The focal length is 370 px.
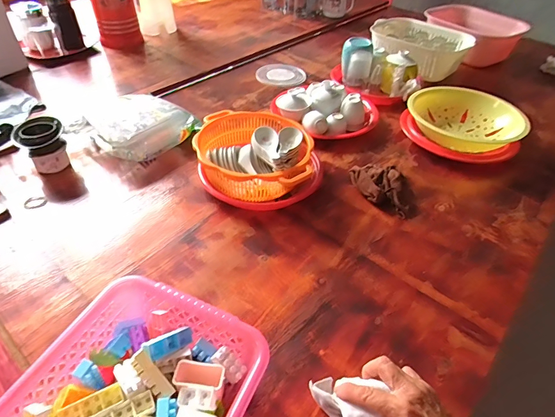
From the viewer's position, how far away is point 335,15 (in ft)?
4.685

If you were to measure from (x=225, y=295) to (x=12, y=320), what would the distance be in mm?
283

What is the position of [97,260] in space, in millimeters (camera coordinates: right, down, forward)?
(-281, 81, 573)

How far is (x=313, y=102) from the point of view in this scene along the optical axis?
87.7 cm

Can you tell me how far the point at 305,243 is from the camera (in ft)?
2.022

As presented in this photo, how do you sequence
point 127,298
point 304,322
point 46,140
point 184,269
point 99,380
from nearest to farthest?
point 99,380 → point 127,298 → point 304,322 → point 184,269 → point 46,140

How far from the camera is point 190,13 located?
1420 mm

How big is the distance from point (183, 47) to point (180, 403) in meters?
1.096

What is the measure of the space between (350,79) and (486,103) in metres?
0.342

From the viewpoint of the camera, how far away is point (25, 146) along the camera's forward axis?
0.687 meters

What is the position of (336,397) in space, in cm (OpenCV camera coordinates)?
(6.8, 22.0, 42.8)

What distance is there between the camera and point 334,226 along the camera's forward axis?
64.8 centimetres

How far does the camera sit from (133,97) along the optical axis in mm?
833

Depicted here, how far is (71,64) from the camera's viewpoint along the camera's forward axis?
1.102m

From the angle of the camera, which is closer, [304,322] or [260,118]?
[304,322]

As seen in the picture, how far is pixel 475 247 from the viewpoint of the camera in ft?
2.067

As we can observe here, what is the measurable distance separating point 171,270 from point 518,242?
1.910 feet

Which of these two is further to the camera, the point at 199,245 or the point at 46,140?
the point at 46,140

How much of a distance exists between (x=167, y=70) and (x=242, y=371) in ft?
2.924

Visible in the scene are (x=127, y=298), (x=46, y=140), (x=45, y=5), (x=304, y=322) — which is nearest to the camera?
(x=127, y=298)

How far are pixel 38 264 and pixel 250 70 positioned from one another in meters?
0.787

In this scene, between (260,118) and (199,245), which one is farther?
(260,118)

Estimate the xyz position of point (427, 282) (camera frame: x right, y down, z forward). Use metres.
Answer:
(0.232, 0.114, 0.567)
